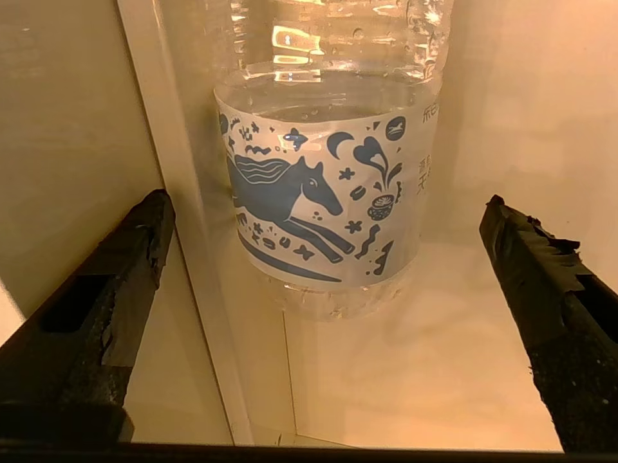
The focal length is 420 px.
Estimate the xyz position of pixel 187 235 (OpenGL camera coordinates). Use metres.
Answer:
(-0.038, -0.001, -0.127)

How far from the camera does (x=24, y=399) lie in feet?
0.183

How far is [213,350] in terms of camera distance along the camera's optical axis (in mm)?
162

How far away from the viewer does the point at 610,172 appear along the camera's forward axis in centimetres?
17.0

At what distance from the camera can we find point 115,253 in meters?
0.089

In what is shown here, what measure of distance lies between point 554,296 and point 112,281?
8.9cm

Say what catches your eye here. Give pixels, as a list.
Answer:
- label (326, 186)

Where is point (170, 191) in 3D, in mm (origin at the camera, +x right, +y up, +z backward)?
(-41, 12, -120)

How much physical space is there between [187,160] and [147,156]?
0.037ft

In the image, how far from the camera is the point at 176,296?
13.2cm

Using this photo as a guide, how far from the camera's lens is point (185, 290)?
0.137m

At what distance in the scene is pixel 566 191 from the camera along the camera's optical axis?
177 mm

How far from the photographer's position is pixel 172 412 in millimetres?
142

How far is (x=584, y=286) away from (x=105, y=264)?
99 millimetres
